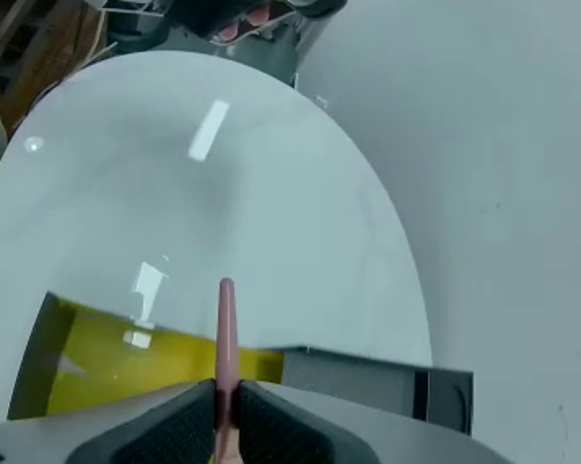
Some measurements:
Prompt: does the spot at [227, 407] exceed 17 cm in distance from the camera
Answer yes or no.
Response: No

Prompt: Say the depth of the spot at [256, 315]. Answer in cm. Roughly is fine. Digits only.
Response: 21

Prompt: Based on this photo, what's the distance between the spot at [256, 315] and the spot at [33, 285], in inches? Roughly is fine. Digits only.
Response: 8

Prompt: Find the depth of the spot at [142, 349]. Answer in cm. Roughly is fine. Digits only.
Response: 14

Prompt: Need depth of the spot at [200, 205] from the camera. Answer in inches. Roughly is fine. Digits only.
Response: 9

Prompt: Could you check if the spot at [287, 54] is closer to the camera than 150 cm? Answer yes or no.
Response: No

